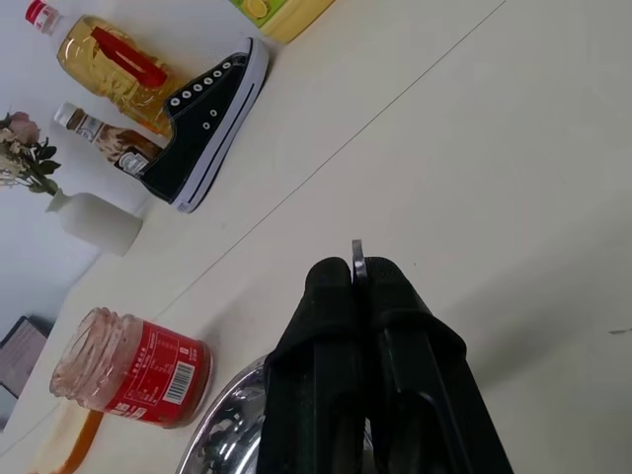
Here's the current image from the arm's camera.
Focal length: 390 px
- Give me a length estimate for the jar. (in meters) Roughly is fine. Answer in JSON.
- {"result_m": 0.09}
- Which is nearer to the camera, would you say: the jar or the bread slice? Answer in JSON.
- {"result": "jar"}
